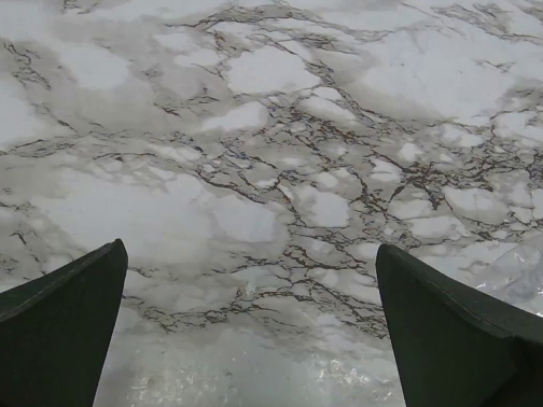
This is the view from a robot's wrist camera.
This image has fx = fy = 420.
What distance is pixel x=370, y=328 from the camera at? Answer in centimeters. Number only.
19.7

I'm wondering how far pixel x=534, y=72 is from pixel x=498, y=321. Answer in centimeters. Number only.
30.2

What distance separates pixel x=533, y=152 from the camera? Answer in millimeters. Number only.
272

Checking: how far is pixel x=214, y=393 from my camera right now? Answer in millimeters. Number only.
172

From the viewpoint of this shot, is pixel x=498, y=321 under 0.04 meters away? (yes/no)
no

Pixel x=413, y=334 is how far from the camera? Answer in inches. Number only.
4.5

